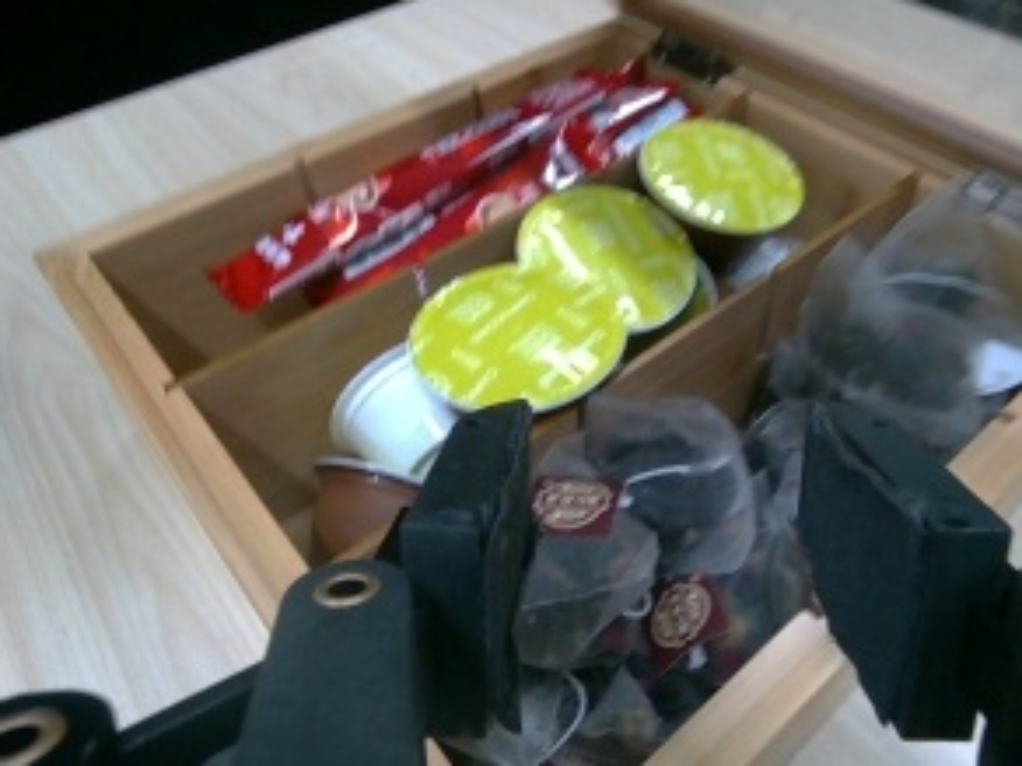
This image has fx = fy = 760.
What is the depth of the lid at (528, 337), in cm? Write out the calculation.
Actual size: about 5.2 cm
Edge pixels: (411, 332), (624, 342)
Size in the image = sqrt((624 - 411)^2 + (342 - 332)^2) = 213 px
Distance from the camera = focal length * actual size / size in the image = 760 * 5.2 / 213 = 18.6 cm
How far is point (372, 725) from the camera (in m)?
0.053
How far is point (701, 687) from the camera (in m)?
0.163
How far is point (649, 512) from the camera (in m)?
0.181
